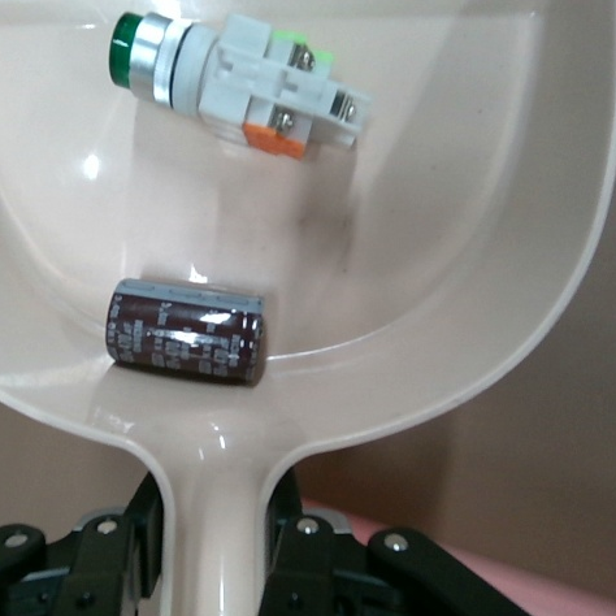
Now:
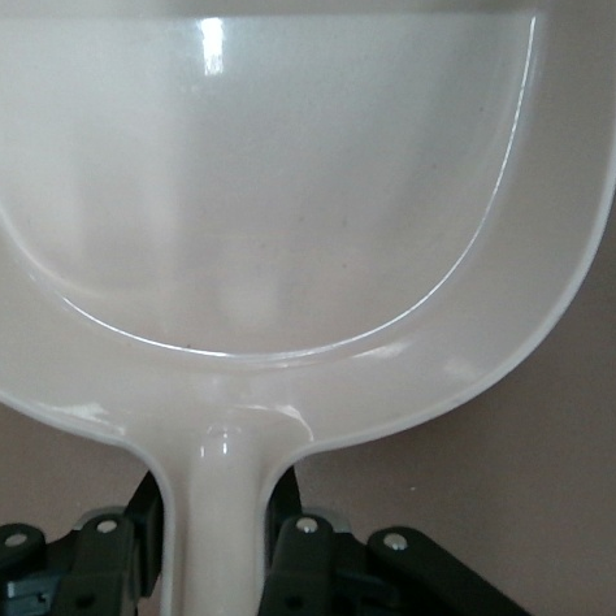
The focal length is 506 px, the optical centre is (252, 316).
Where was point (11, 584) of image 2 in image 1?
on the gripper
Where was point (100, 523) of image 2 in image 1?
on the gripper
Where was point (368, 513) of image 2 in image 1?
[567, 400]
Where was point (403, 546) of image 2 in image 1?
on the gripper
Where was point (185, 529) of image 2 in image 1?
moved
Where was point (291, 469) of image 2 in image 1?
on the gripper
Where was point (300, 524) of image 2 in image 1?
on the gripper
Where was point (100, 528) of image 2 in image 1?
on the gripper
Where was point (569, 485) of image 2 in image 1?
out of view
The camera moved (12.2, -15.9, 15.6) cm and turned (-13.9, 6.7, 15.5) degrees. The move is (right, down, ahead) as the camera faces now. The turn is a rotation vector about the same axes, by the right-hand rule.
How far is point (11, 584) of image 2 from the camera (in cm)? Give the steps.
In image 1: it moves with the camera, so can't triangulate
Estimated depth ≈ 10.3 cm
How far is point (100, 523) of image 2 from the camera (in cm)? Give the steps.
In image 1: it moves with the camera, so can't triangulate
Estimated depth ≈ 11.9 cm
